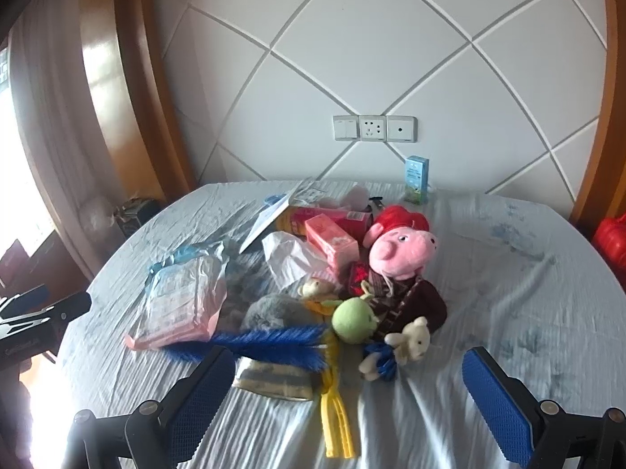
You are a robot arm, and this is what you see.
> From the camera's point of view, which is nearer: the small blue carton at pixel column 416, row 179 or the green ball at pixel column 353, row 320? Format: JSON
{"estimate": "green ball"}
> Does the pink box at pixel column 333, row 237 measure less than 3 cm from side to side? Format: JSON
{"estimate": false}
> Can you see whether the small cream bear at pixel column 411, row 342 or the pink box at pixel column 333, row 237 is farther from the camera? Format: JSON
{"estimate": "pink box"}
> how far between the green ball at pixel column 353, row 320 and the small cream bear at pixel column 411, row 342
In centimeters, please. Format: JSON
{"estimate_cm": 9}
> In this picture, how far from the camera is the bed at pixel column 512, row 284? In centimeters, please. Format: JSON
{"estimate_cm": 47}
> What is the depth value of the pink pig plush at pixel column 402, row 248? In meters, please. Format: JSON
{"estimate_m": 0.42}
